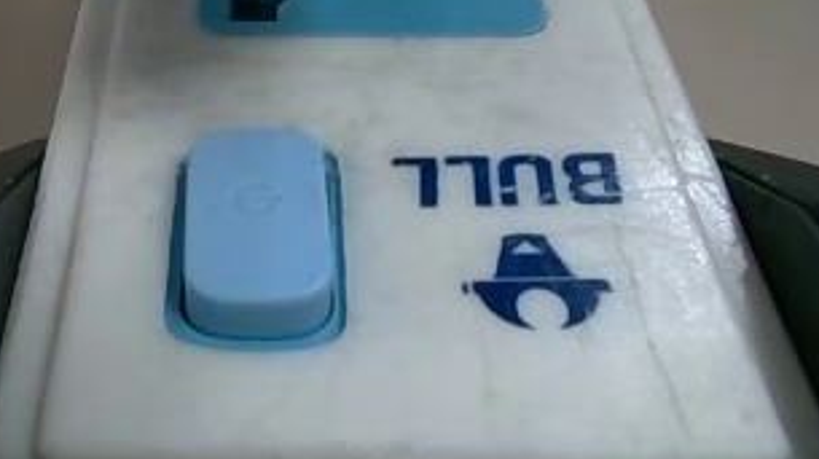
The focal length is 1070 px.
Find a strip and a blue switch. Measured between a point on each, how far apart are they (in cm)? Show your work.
Strip: pixel (396, 339), depth ≈ 7.5 cm
Blue switch: pixel (253, 240), depth ≈ 7.7 cm
Difference in the image plane ≈ 1.2 cm
Depth difference = 7.7 - 7.5 = 0.2 cm
Total distance = sqrt(difference in the image plane^2 + depth difference^2) = sqrt(1.2^2 + 0.2^2) = 1.2 cm
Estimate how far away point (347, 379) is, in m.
0.073
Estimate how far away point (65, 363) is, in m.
0.073
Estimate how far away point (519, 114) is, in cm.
9.1
